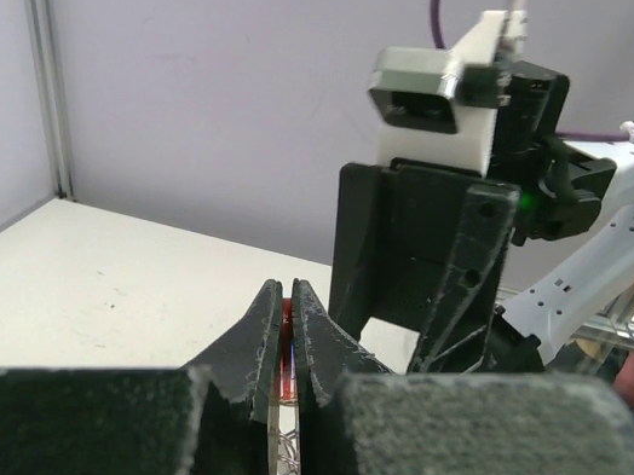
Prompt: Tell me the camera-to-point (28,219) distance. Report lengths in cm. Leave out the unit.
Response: 78.6

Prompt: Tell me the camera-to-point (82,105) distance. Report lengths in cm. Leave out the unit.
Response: 82.0

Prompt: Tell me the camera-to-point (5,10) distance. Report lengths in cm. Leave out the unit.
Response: 69.2

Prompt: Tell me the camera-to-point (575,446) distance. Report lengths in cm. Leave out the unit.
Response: 3.2

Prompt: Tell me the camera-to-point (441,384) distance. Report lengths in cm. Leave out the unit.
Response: 3.5

